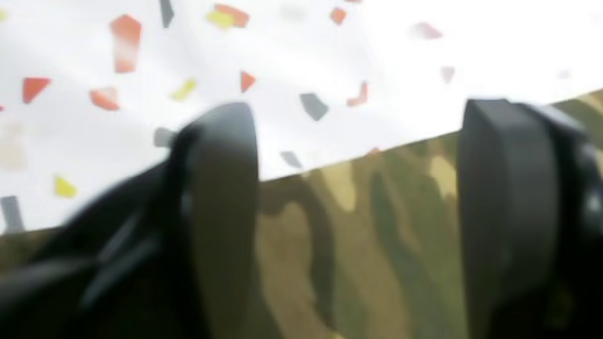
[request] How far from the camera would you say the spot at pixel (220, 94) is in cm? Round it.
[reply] 20
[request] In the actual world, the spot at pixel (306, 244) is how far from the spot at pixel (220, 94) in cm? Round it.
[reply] 6
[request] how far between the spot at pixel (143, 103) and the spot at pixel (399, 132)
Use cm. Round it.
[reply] 8
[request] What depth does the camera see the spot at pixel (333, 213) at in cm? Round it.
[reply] 19
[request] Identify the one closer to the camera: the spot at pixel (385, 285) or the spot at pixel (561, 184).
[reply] spot at pixel (561, 184)
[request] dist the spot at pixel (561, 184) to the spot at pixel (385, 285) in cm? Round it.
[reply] 10
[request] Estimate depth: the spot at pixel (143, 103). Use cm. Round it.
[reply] 20
